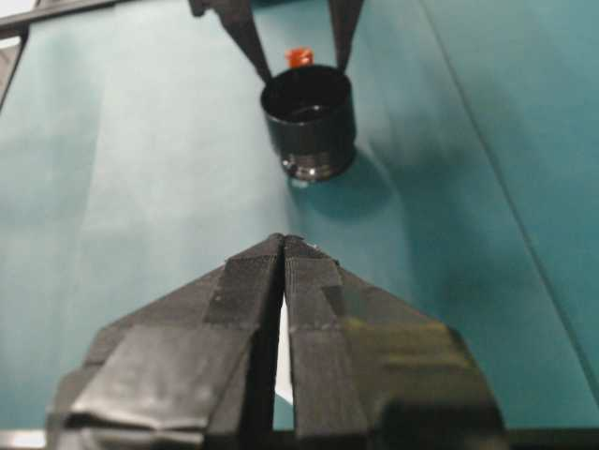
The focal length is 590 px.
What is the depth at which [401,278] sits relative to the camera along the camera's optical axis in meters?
0.410

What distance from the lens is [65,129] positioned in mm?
584

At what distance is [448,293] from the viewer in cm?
39.7

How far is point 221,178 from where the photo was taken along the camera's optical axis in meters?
0.502

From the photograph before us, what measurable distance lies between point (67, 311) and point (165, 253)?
0.084m

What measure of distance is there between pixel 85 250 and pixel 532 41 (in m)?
0.449

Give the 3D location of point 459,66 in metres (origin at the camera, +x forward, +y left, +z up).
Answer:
(0.548, -0.139, 0.175)

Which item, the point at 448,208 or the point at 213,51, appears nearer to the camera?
the point at 448,208

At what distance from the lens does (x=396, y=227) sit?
43.9 cm

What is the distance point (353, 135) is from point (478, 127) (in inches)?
4.39

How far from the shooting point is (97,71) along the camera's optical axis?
25.26 inches

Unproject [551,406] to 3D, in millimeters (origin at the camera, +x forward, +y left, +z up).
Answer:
(338, -140, -90)

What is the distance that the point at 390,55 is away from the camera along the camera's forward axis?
57.4 cm

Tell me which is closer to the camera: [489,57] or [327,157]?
[327,157]

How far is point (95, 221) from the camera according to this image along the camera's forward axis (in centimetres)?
49.3

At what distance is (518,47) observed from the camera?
55.2 centimetres

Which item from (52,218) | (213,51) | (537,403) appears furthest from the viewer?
(213,51)

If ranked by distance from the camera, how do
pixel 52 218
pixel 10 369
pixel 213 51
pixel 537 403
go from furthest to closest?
pixel 213 51 > pixel 52 218 > pixel 10 369 > pixel 537 403

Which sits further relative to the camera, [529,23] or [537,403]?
[529,23]

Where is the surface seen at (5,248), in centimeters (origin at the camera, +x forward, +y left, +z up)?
(49.1, 25.9, 0.3)

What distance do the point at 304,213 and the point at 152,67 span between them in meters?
0.290

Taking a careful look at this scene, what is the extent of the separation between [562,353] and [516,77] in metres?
0.279

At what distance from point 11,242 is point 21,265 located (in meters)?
0.033
